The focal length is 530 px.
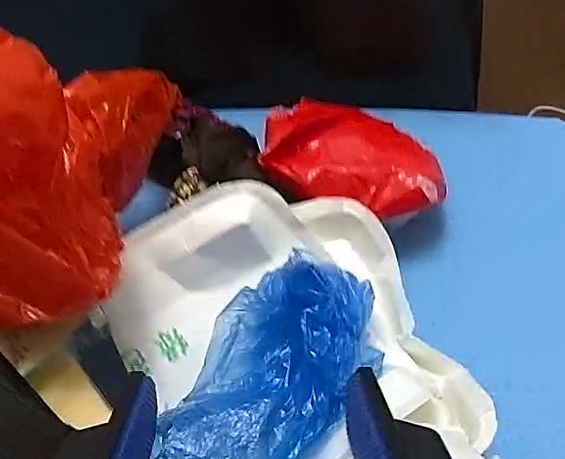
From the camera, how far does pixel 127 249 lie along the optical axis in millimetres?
148

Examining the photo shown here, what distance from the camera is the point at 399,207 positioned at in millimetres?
192

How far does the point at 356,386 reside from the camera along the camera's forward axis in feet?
0.36

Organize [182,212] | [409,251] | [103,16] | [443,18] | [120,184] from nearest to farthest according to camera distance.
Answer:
[182,212] < [120,184] < [409,251] < [443,18] < [103,16]

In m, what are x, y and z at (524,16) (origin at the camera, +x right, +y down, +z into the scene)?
(0.567, -0.499, 1.074)

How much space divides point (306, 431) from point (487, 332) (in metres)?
0.10

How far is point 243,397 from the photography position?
0.12m

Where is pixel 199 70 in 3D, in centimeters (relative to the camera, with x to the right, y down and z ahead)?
(-4.5, -8.9, 28.4)

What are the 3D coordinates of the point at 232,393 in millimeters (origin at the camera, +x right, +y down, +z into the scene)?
(-11, 37, 116)

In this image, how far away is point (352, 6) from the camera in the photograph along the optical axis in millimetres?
242

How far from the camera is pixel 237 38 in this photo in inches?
10.50

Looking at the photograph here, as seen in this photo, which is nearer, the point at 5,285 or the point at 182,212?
the point at 5,285

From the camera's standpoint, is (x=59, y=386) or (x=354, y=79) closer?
(x=59, y=386)

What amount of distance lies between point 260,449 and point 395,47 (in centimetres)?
21.2

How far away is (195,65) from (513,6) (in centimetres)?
114.4

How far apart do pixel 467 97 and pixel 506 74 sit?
72.3 cm

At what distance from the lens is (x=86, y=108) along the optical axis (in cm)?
16.5

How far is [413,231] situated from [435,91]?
9.4cm

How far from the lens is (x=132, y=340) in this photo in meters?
0.14

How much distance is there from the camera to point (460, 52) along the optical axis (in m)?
0.25

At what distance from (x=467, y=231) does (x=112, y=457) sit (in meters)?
0.17

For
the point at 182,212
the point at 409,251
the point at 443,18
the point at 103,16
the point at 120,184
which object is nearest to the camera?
the point at 182,212
